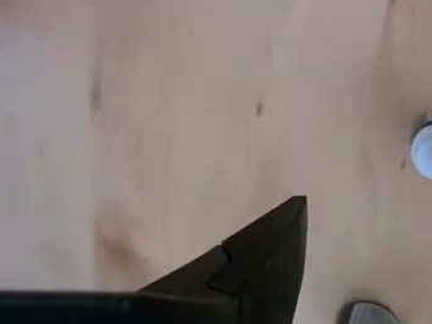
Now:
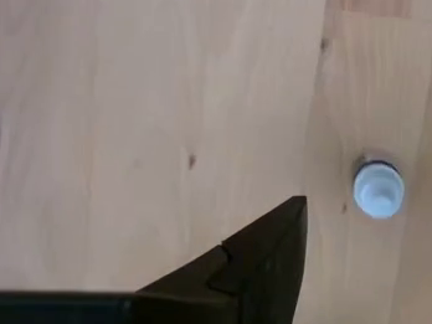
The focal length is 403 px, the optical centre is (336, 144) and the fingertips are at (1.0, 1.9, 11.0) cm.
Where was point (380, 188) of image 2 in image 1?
out of view
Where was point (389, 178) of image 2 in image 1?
out of view
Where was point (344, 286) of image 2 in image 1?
[398, 238]
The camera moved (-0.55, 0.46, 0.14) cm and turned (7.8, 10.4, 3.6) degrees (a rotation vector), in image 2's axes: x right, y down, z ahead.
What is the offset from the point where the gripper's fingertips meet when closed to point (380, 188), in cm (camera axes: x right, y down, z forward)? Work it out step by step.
Match in image 1: out of view, so can't triangulate
Depth ≈ 14.5 cm
Right of the camera = (x - centre x) × depth / focal length = (380 - 336) × 14.5 / 403 = 1.6 cm
Down from the camera = (y - centre y) × depth / focal length = (188 - 144) × 14.5 / 403 = 1.6 cm
Offset = (right, down, depth) - fingertips = (1.6, 1.6, 14.5) - (1.0, 1.9, 11.0) = (0.6, -0.3, 3.5) cm
Between the fingers? no
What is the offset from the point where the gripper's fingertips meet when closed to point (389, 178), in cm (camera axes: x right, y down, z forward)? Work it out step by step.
Match in image 1: out of view, so can't triangulate
Depth ≈ 14.7 cm
Right of the camera = (x - centre x) × depth / focal length = (389 - 336) × 14.7 / 403 = 1.9 cm
Down from the camera = (y - centre y) × depth / focal length = (178 - 144) × 14.7 / 403 = 1.2 cm
Offset = (right, down, depth) - fingertips = (1.9, 1.2, 14.7) - (1.0, 1.9, 11.0) = (0.9, -0.7, 3.7) cm
Between the fingers? no
